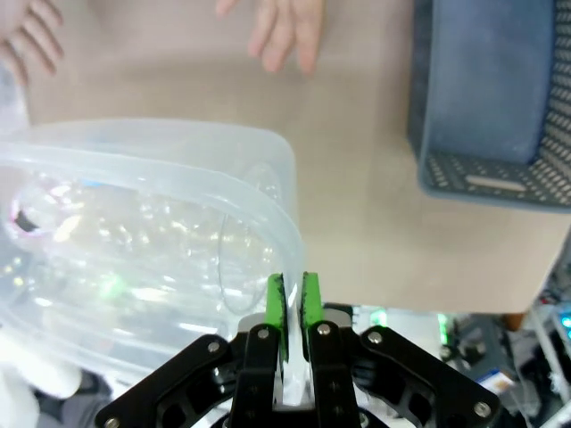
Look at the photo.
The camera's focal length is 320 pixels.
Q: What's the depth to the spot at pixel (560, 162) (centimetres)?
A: It's roughly 29.6 centimetres from the lens.
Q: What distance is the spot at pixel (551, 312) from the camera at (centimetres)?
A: 149.0 centimetres, roughly.
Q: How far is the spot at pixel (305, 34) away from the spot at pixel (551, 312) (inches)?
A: Approximately 86.1 inches.
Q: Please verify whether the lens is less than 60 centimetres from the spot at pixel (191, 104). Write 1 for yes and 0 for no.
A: 1
